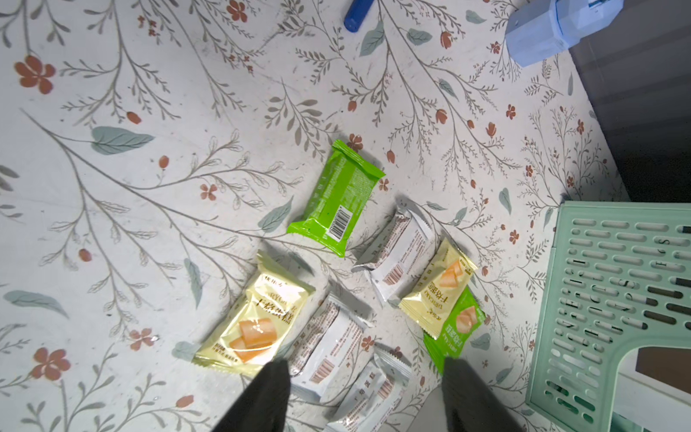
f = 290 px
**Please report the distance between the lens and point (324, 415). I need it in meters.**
0.265 meters

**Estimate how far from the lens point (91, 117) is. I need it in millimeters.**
192 millimeters

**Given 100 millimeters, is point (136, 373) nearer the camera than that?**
no

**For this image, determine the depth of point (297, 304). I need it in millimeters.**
226 millimeters

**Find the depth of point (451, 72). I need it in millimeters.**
302 millimeters

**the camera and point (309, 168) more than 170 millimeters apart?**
yes

